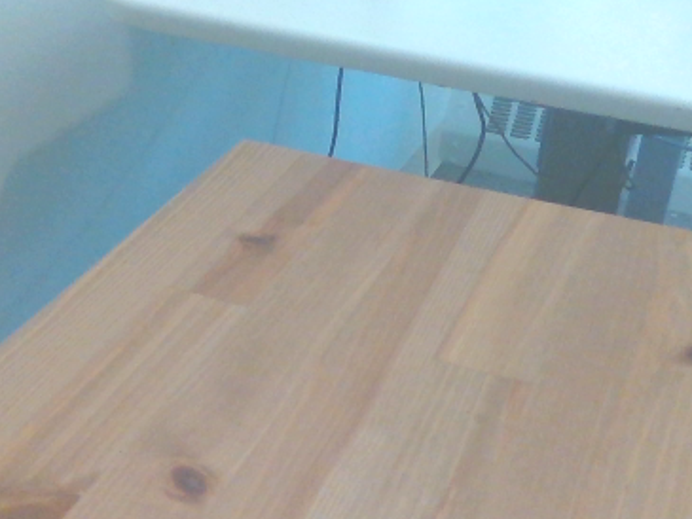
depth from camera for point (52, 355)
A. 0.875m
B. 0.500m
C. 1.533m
B.
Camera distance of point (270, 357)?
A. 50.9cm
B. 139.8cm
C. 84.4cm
A.
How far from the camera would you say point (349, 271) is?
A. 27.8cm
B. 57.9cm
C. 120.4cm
B.
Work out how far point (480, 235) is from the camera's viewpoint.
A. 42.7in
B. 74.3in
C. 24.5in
C.
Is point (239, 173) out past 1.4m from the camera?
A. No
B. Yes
A.
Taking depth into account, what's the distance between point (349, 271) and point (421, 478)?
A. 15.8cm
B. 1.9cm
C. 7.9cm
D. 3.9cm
A.
